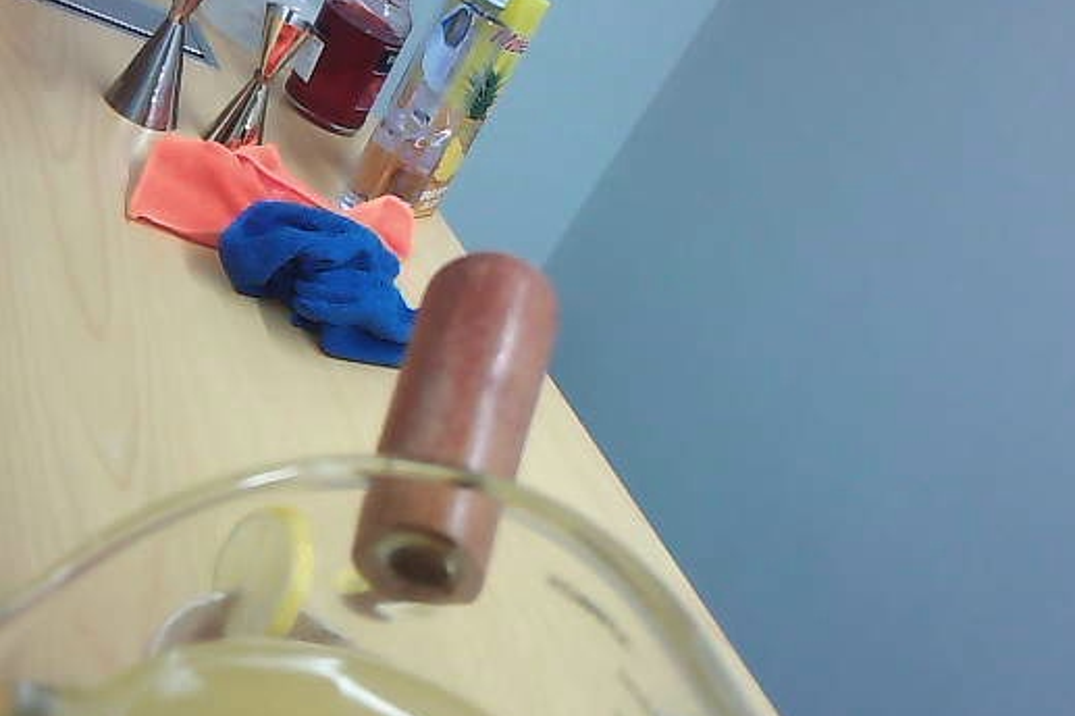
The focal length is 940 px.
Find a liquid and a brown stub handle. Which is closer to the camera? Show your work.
Liquid: pixel (360, 46), depth ~ 95.8 cm
Brown stub handle: pixel (475, 365), depth ~ 10.7 cm
Depths: 10.7 < 95.8
Closer: brown stub handle
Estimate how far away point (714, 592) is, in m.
2.021
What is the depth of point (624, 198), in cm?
241.3
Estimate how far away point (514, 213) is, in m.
2.471
